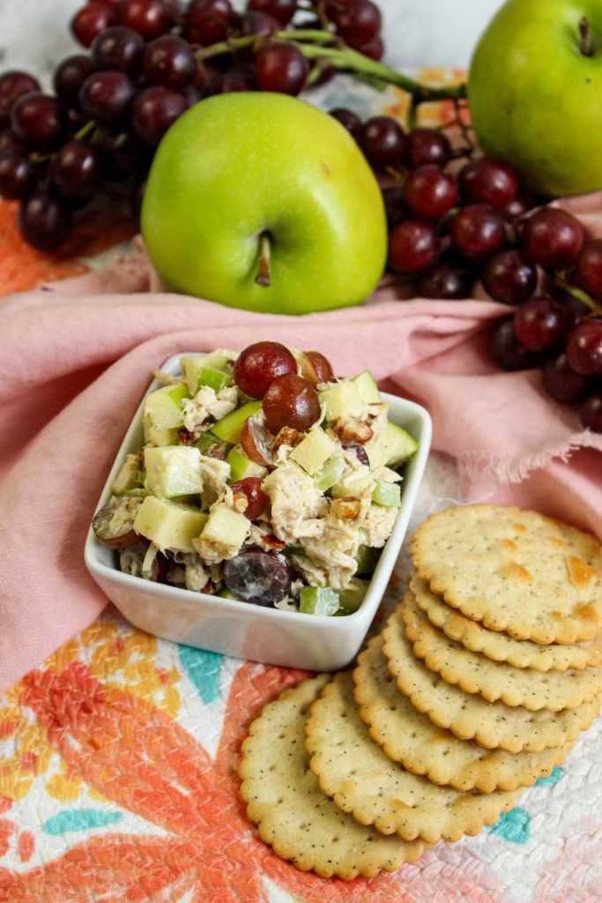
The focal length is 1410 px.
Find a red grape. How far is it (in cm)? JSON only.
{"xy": [262, 367], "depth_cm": 41.6}
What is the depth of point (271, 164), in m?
0.48
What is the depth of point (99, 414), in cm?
46.4
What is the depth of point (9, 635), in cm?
43.6
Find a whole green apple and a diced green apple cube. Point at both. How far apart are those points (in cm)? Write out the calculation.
Whole green apple: at (264, 207), depth ≈ 47.9 cm
Diced green apple cube: at (168, 523), depth ≈ 40.0 cm
Gap across the image ≈ 10.6 cm
Depth gap = 47.9 - 40.0 = 7.9 cm
Straight-line distance = √(gap across the image² + depth gap²) = √(10.6² + 7.9²) = 13.2 cm
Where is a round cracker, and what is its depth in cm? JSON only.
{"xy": [434, 740], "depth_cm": 41.5}
